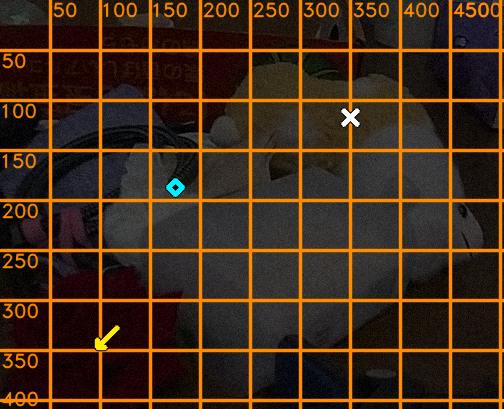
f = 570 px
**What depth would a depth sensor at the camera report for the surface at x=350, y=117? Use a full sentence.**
Relative to the camera, the surface at x=350, y=117 sits at a depth of 25.9 cm.

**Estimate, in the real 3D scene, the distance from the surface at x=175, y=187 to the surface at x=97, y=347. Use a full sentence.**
distance from the surface at x=175, y=187 to the surface at x=97, y=347 is roughly 8.7 cm

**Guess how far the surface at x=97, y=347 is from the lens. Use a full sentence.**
From where the picture was taken, the surface at x=97, y=347 is about 15.4 cm away.

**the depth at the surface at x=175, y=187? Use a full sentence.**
From the viewpoint of this photo, the surface at x=175, y=187 is 22.5 cm away.

